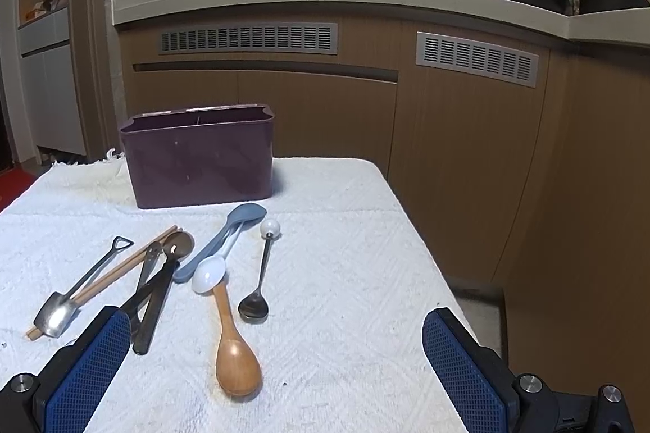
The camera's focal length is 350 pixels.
Should a gripper that must stay clear of the shovel-shaped metal spoon at (57, 313) avoid moving right from the wooden spoon at (238, 371), as seen by the camera?

no

To drag the wooden spoon at (238, 371) away from the shovel-shaped metal spoon at (57, 313), should I pull it leftward in the picture?

no

In the OpenGL convention, where the camera looks down the negative z axis, which object has a z value nearer to zero, the blue spoon at (247, 212) or the wooden spoon at (238, 371)?

the wooden spoon

If you cropped rows off the bottom of the photo one at a time, which of the blue spoon at (247, 212) or the wooden spoon at (238, 371) would disappear first?

the wooden spoon

